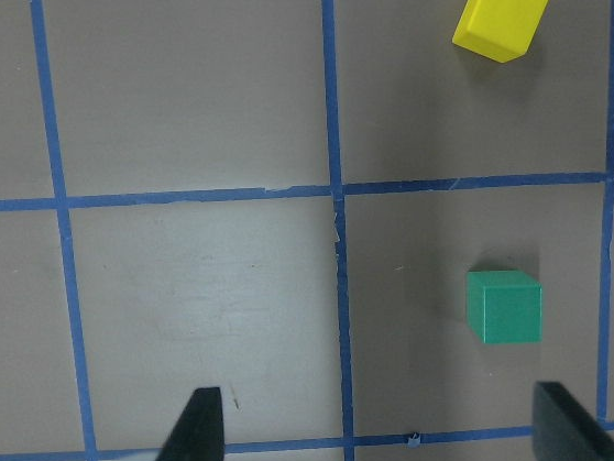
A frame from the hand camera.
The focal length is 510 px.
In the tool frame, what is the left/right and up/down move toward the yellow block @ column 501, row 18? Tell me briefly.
That's 11.1 cm to the right and 17.8 cm up.

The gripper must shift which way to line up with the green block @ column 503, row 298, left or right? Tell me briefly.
The green block @ column 503, row 298? right.

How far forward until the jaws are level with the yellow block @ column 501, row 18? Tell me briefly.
Approximately 24.6 cm.

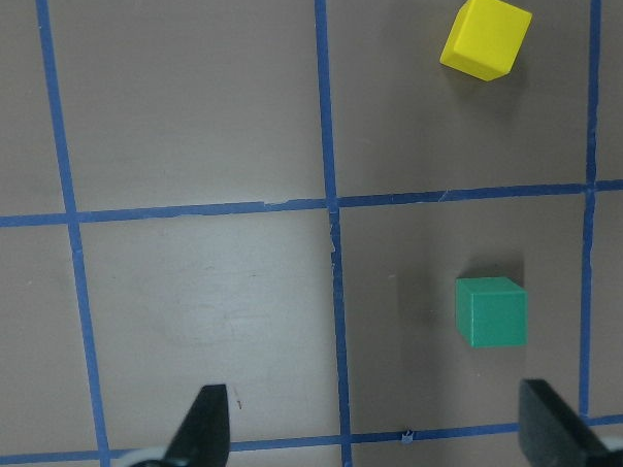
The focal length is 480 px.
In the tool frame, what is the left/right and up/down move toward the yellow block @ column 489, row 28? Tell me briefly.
That's 11.0 cm to the right and 18.4 cm up.

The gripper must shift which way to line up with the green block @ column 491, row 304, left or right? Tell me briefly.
The green block @ column 491, row 304? right.

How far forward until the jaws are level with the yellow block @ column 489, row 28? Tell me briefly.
Approximately 24.1 cm.

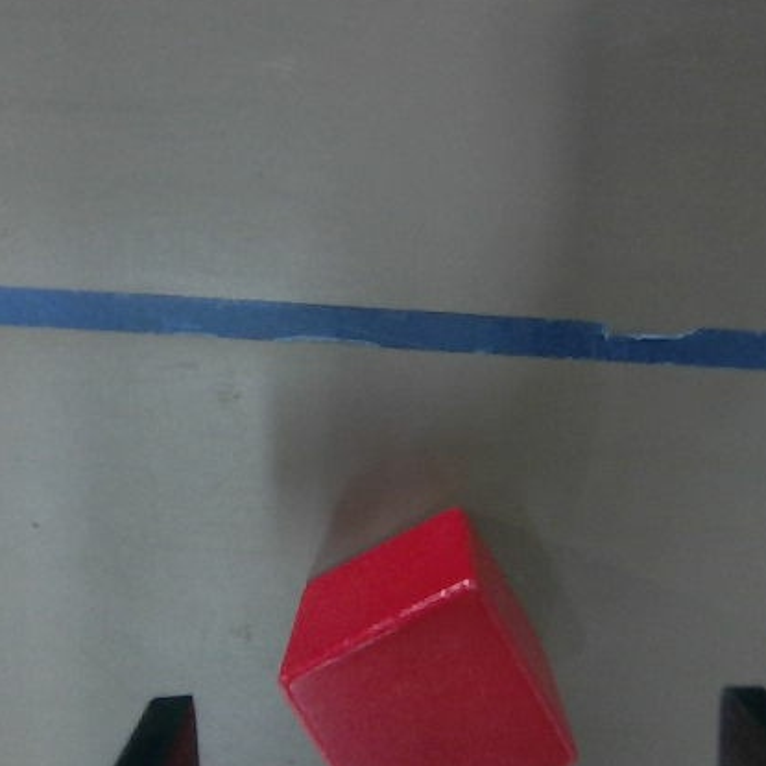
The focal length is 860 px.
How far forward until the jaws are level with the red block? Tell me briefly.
Approximately 1.9 cm.

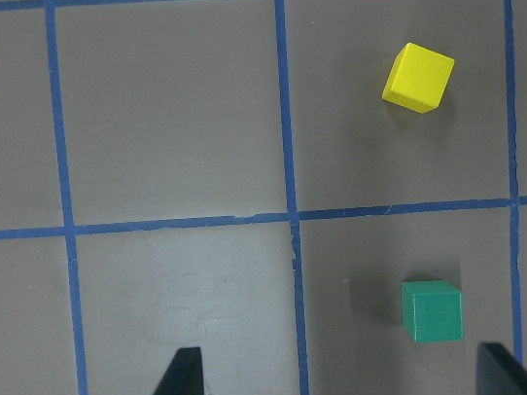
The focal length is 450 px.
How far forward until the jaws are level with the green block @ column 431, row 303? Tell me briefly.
Approximately 27.8 cm.

